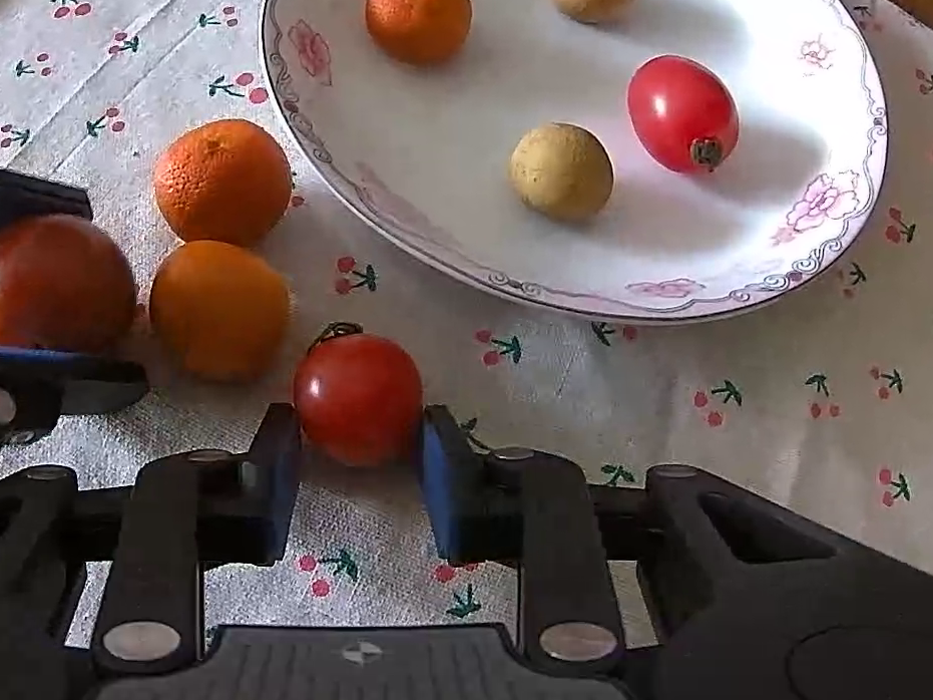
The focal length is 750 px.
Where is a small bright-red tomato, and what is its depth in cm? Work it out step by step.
Position in the image: (359, 395)
Opposite edges: (336, 461), (377, 336)
Size in pixels = sqrt((377 - 336)**2 + (461 - 336)**2) = 132 px
Physical size ~ 2.6 cm
Distance = focal length * physical size / size in pixels = 750 * 2.6 / 132 = 14.8 cm
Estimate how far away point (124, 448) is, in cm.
16.7
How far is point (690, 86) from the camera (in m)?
0.180
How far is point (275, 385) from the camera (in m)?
0.175
